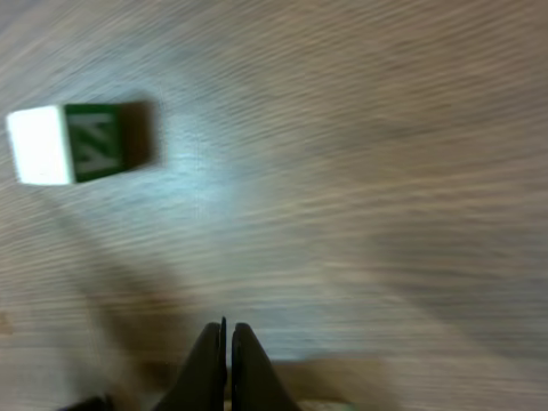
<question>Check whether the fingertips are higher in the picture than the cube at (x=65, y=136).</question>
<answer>No.</answer>
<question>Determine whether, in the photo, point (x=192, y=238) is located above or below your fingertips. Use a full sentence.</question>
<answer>In the photo, point (x=192, y=238) is above the fingertips.</answer>
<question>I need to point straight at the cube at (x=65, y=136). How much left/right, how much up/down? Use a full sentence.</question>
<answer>To aim the arm at the cube at (x=65, y=136), jog it 60 mm to the left and 37 mm up.</answer>
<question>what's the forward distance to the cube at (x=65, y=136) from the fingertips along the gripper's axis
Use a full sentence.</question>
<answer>In the gripper's forward direction, the gap from the tips to the cube at (x=65, y=136) measures 62 mm.</answer>
